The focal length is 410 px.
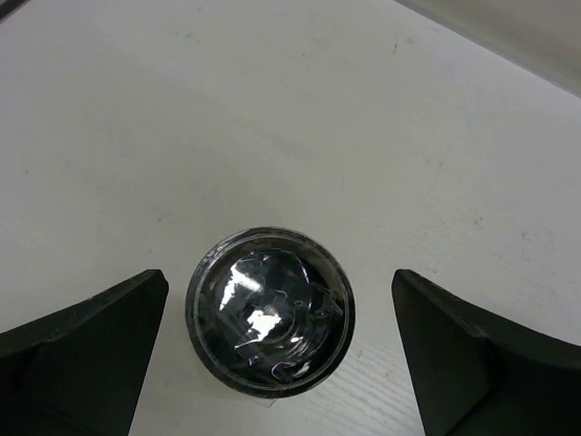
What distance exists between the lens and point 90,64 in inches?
13.11

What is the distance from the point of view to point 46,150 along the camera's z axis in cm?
29.4

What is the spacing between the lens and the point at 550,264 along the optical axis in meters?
0.34

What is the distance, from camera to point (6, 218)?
0.27m

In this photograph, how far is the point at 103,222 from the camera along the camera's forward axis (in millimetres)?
280

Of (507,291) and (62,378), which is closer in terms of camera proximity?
(62,378)

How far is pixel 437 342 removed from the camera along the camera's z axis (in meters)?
0.10

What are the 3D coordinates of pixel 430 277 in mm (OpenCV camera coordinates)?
(108, 46, 312)

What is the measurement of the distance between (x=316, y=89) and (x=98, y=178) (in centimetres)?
19.8

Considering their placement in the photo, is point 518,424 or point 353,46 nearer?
point 518,424

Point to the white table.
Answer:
[276,103]

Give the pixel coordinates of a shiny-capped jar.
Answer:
(269, 322)

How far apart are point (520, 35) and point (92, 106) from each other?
1.449 feet

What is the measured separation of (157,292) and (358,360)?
0.18m

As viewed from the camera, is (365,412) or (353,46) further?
(353,46)

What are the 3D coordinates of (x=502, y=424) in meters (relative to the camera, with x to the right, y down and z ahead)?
(0.039, 0.038, 0.072)

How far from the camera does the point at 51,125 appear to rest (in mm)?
304

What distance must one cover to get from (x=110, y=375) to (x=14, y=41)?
33.7 cm

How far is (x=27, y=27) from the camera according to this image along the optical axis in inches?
13.26
